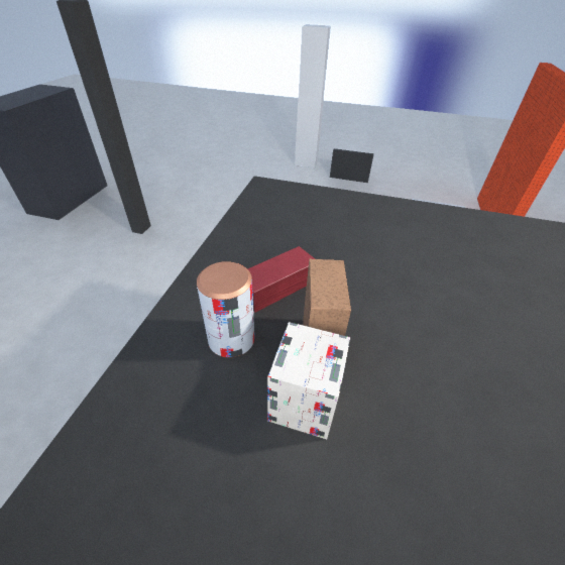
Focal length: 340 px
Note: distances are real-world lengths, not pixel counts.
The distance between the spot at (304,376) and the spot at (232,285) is 0.135 m.
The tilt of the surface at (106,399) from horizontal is 0°.
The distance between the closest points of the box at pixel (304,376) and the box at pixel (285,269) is 0.111 m.
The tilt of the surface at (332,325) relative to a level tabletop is 90°.
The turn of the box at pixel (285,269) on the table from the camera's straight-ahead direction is 52°.
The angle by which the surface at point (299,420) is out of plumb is 0°.
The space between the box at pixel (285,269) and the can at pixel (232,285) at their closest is 0.028 m.
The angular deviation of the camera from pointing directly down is 47°.
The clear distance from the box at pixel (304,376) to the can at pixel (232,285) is 0.058 m.
